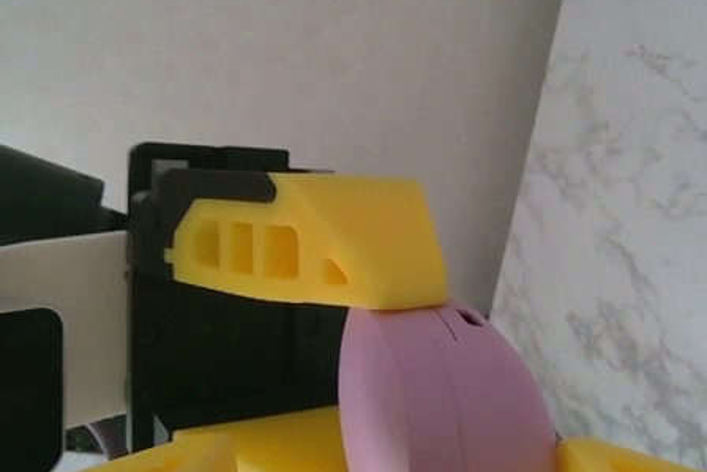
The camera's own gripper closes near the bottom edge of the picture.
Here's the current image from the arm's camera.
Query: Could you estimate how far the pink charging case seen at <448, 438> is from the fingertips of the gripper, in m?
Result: Looks like 0.014 meters.
